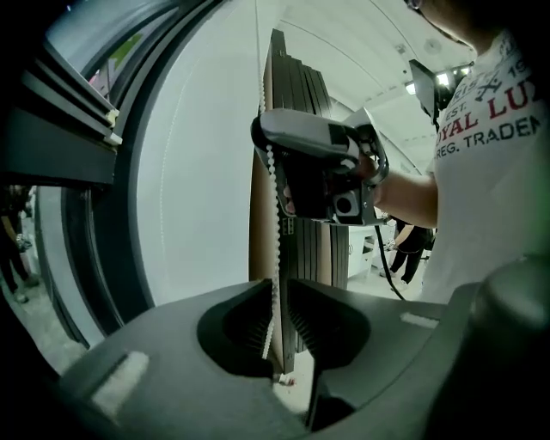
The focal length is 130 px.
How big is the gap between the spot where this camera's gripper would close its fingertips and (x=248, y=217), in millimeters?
191

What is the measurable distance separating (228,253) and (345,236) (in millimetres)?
553

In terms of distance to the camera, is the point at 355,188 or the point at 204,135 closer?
the point at 355,188

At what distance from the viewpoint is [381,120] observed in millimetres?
1765

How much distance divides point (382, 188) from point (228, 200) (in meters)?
0.28

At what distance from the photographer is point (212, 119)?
0.723 ft

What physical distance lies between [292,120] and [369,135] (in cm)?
10.8

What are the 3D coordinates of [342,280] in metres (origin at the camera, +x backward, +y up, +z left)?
(-0.625, -0.339, -0.360)

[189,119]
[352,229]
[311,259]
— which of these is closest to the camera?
[189,119]

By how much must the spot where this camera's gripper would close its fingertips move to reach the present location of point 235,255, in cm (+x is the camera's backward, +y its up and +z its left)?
(-16.9, -3.0, 10.2)

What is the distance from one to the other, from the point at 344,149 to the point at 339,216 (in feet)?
0.29

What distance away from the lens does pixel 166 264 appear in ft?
0.73

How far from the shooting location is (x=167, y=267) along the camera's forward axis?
0.738 ft

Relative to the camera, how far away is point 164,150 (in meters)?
0.20

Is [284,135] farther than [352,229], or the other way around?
[352,229]

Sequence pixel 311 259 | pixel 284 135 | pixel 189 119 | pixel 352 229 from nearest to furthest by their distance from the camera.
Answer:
pixel 284 135 < pixel 189 119 < pixel 311 259 < pixel 352 229

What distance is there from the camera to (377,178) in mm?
128

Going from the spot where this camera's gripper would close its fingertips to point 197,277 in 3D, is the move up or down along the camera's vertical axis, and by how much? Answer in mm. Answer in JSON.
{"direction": "down", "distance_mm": 79}

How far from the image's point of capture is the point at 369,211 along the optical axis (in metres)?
0.14

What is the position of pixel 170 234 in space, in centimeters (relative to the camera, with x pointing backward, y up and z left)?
(-22.3, -3.2, 21.9)

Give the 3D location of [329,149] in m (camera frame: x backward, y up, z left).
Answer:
(-0.100, 0.060, -0.046)

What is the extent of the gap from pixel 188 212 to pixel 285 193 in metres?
0.20

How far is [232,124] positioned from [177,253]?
30.2 centimetres

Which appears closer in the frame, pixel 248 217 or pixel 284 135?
pixel 284 135

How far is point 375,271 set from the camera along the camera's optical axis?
5.739 feet

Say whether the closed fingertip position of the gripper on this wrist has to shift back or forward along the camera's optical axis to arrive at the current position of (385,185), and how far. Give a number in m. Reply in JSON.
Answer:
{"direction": "forward", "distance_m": 0.050}

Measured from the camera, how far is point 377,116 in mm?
1686
